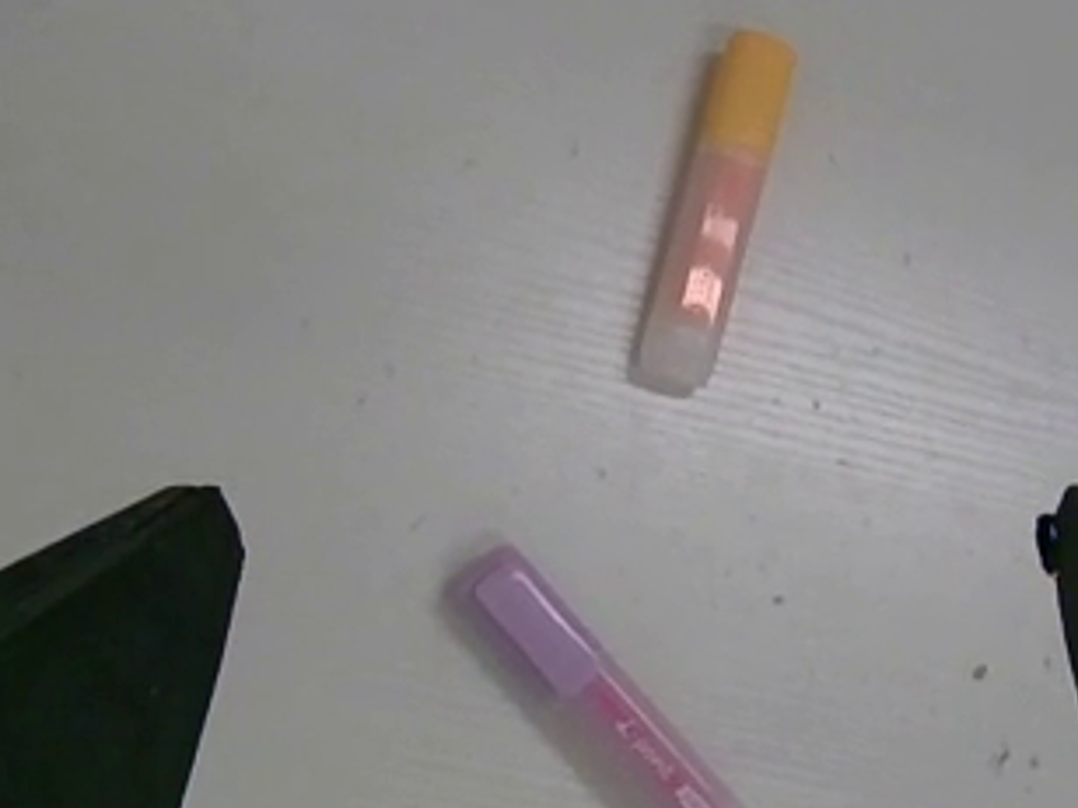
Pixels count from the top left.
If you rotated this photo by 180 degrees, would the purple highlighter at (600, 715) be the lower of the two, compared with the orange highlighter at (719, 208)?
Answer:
no
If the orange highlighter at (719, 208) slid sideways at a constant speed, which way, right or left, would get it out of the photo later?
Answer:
left
